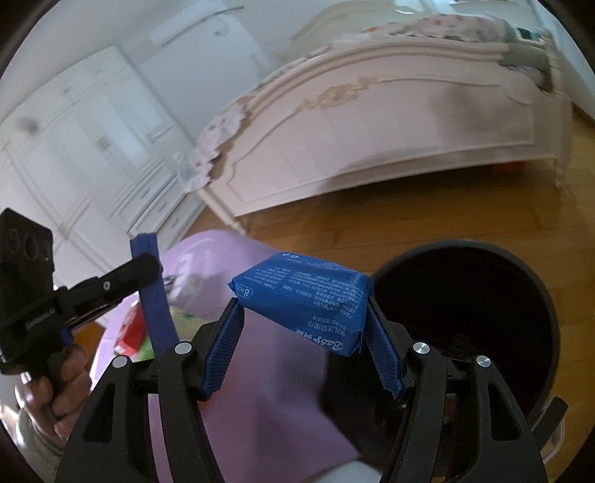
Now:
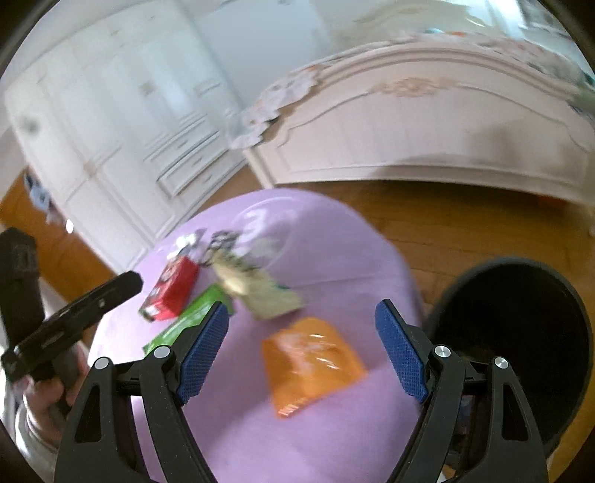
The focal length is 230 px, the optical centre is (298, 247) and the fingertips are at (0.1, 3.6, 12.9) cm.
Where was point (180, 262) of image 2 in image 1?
[135, 309]
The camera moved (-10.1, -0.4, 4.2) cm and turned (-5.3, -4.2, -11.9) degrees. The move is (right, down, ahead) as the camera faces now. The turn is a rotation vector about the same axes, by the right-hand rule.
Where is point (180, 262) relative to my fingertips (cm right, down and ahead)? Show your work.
In image 1: (135, 309)
Lens distortion: too large to triangulate
Estimated depth ≈ 29.0 cm
Right of the camera ≈ -16.5 cm
Down from the camera ≈ 2.1 cm
Offset = (right, down, depth) − fingertips = (-16.5, 2.1, 29.0) − (0.1, 3.6, 12.9) = (-16.6, -1.5, 16.1) cm
Would closing now pinch that exact spot? no
